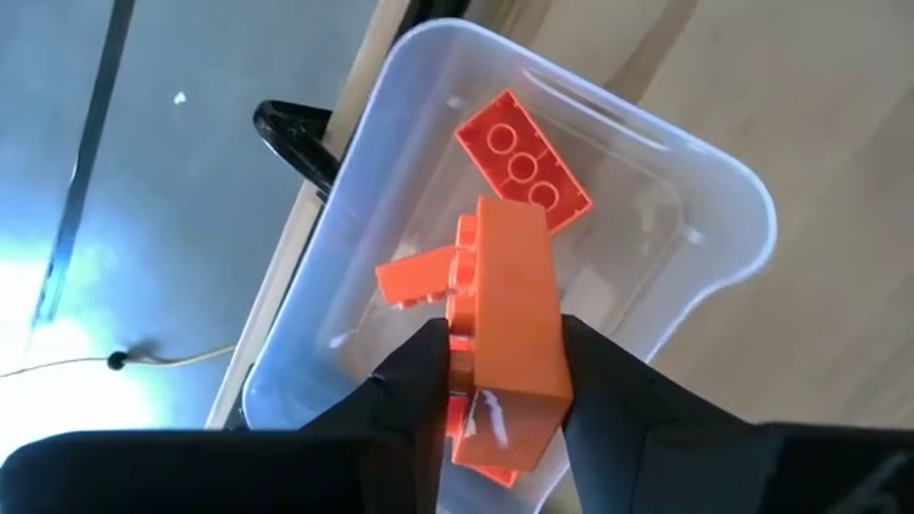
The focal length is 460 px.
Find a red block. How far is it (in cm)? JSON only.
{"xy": [516, 157], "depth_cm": 20.8}
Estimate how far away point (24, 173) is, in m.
1.096
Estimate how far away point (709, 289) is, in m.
0.159
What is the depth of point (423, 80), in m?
0.202
